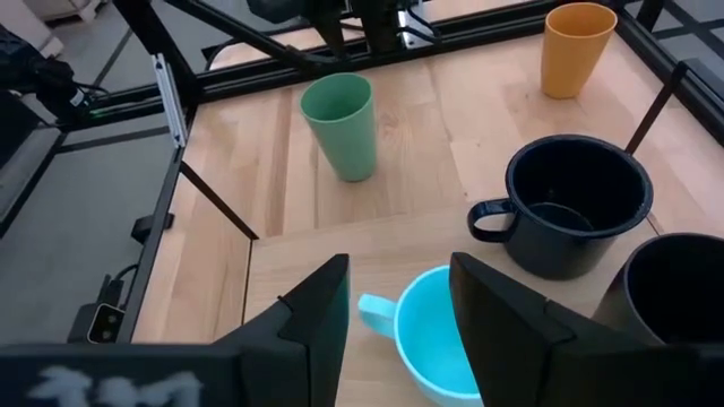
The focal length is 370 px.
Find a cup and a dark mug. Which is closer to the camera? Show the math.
Cup: pixel (337, 107), depth ≈ 45.7 cm
Dark mug: pixel (579, 199), depth ≈ 34.4 cm
Compare the depths: 34.4 < 45.7
Answer: dark mug
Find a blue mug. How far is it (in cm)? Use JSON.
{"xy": [413, 320], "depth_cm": 26.9}
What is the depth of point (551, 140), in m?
0.310
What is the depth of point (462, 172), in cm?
47.2
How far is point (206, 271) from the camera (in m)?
0.458
